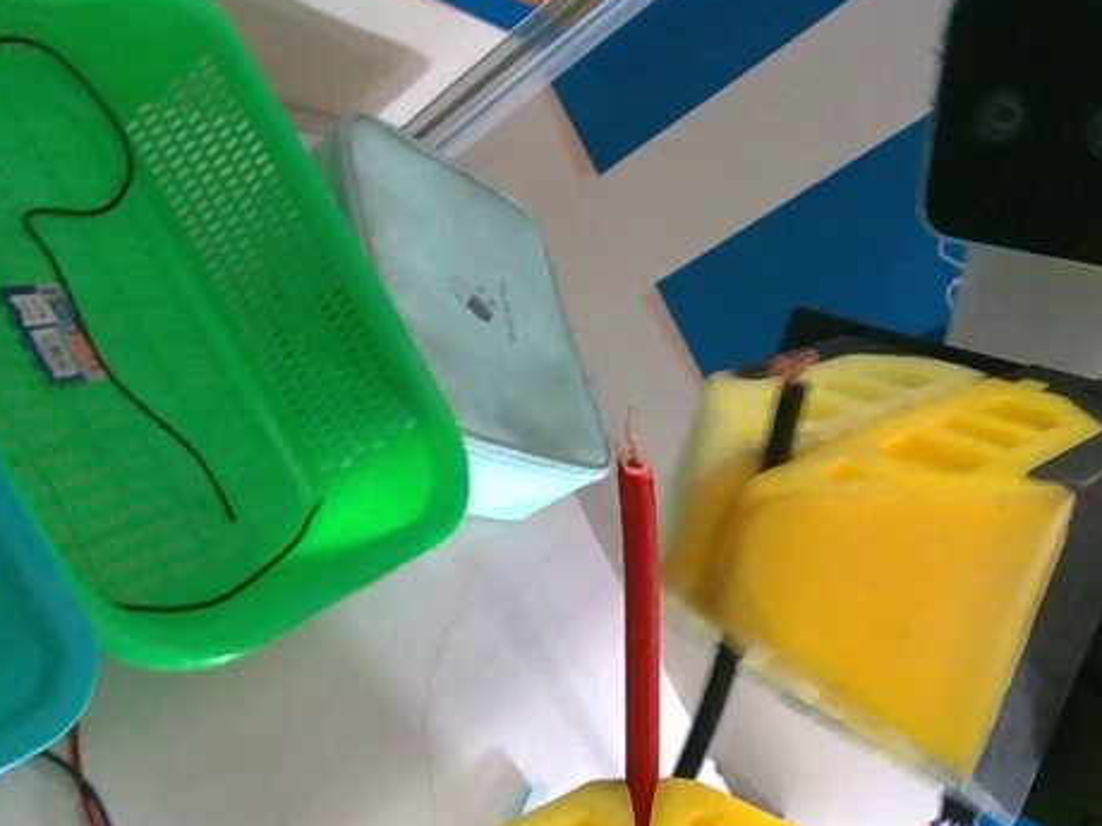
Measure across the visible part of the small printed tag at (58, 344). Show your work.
Actual span ≈ 5.4 cm
Endpoints: (29, 286), (77, 382)
Span in the image = √((77 - 29)² + (382 - 286)²) = 107 px
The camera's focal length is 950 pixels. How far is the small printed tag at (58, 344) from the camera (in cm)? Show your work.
Depth = focal length · actual span / span in the image = 950 · 5.4 / 107 = 47.9 cm
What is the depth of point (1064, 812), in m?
0.142
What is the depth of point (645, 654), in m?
0.085
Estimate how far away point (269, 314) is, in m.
0.551
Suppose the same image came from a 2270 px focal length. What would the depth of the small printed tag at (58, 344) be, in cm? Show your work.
Depth = focal length · actual span / span in the image = 2270 · 5.4 / 107 = 114.6 cm
